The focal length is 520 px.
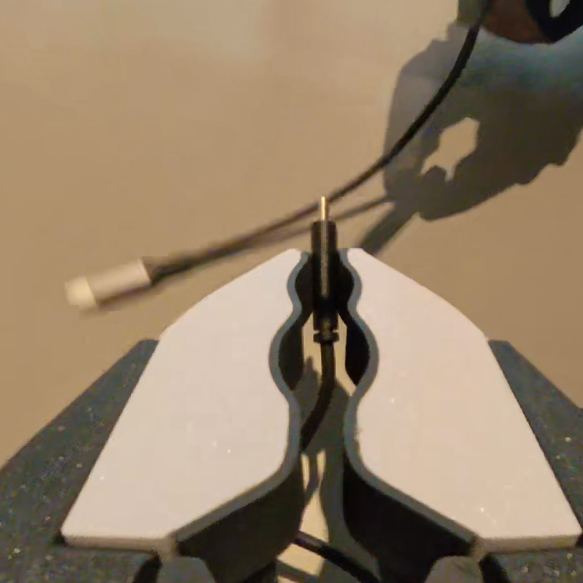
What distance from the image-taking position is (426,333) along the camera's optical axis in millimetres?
94

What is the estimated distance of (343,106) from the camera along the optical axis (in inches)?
10.28

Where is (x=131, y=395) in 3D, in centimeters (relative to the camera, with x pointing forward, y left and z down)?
(8.4, 2.5, 1.7)

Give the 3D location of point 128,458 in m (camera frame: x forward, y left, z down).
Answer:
(0.073, 0.022, 0.023)

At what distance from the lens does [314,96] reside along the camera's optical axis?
0.265 metres

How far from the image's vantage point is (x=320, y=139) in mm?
248

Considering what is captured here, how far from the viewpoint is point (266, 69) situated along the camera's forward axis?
0.903 ft

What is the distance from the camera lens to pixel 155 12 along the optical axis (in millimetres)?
299

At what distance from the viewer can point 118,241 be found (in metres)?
0.215

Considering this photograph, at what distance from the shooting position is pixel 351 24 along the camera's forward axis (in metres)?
0.298

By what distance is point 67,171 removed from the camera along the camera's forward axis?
0.235 meters

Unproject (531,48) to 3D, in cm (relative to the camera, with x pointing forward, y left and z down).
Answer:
(29.2, -13.9, -14.0)
